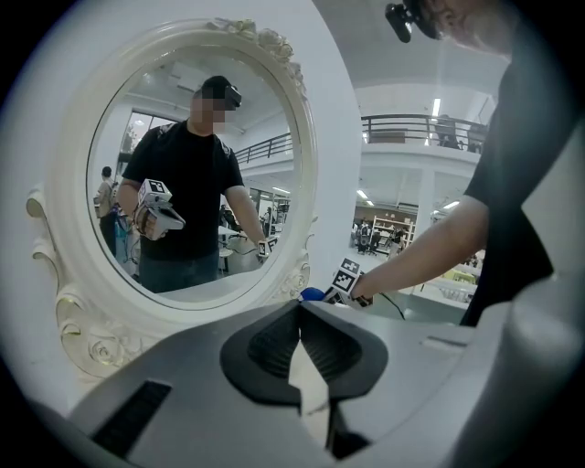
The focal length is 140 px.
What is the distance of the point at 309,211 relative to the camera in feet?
1.421

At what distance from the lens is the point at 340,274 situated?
0.374 meters

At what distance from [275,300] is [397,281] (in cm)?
34.2

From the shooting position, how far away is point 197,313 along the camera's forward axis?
0.714 feet

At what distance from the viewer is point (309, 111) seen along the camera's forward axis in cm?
32.1

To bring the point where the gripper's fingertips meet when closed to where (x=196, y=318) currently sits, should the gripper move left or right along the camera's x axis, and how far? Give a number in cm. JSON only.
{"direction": "left", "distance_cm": 19.7}

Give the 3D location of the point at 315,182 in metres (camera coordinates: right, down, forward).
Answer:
(0.064, -0.163, 0.419)

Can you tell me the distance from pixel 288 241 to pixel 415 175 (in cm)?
357.4

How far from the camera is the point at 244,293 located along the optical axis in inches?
12.85

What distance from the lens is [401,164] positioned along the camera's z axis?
2.161m

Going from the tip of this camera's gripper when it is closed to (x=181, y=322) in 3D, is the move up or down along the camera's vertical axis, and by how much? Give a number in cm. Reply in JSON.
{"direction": "down", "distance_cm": 10.3}

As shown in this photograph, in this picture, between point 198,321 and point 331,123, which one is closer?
point 198,321

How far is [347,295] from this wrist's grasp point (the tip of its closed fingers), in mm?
329

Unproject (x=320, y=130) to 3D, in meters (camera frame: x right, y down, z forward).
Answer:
(0.087, -0.363, 0.413)

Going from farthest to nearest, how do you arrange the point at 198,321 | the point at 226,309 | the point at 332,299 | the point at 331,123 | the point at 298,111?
the point at 331,123
the point at 332,299
the point at 298,111
the point at 226,309
the point at 198,321

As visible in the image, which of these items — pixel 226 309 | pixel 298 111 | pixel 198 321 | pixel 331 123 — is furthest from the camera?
pixel 331 123

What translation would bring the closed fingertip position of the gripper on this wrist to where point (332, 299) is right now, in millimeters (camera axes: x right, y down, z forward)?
(110, 159, 303)

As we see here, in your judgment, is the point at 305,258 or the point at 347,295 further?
the point at 305,258

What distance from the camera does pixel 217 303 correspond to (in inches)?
10.65

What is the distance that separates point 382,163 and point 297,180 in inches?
117.70

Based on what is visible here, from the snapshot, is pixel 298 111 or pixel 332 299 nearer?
pixel 298 111

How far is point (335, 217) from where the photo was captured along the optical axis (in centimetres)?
67.8

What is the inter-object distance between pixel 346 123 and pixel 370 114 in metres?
3.299

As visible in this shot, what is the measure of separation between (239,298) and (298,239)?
23.7 centimetres

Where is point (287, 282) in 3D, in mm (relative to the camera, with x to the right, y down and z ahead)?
(-26, 157, 423)

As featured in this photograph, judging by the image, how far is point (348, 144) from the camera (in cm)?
69.3

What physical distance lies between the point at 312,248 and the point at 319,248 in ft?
0.237
